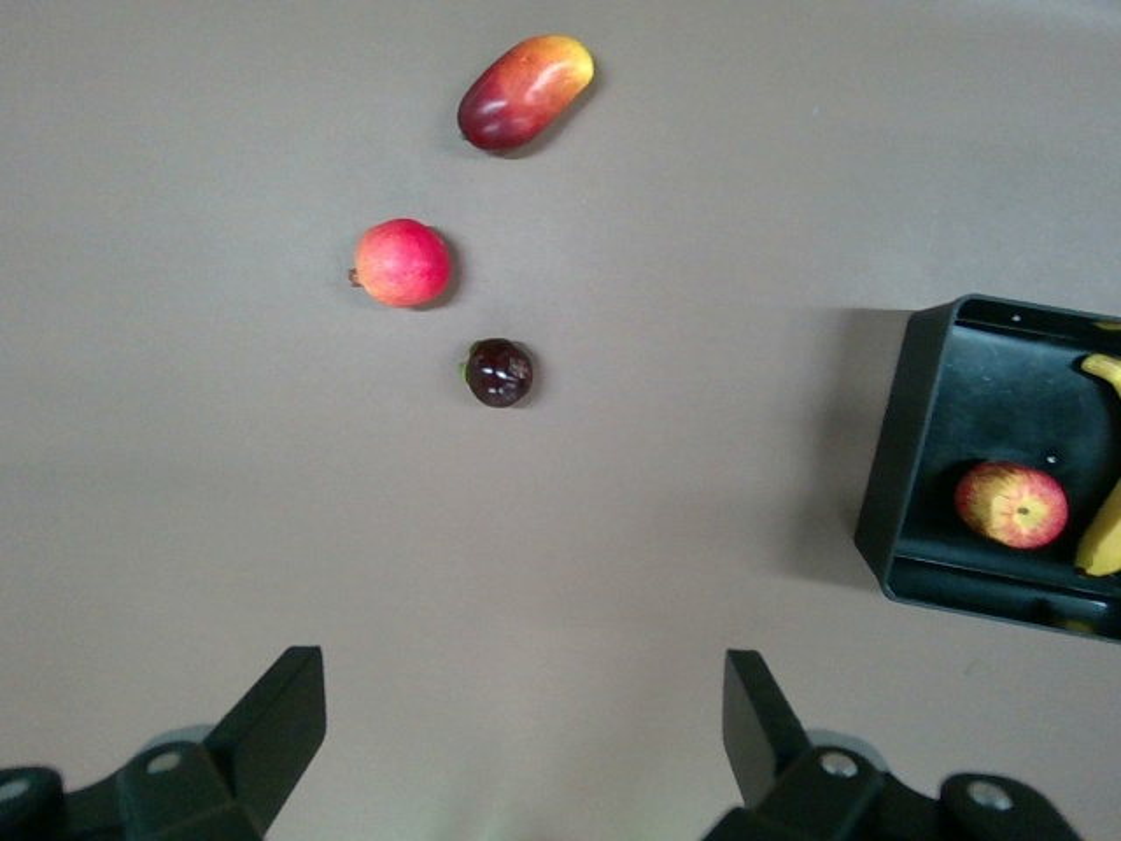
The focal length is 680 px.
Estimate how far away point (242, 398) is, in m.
0.664
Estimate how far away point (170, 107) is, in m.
0.628
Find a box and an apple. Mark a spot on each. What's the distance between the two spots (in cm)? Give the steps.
Box: at (909, 438), depth ≈ 53.5 cm
Apple: at (1011, 507), depth ≈ 54.9 cm
Difference across the image ≈ 10.7 cm
Depth difference = 54.9 - 53.5 = 1.4 cm
Straight-line distance = √(difference across the image² + depth difference²) = √(10.7² + 1.4²) = 10.8 cm
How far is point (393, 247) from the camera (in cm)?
55.9
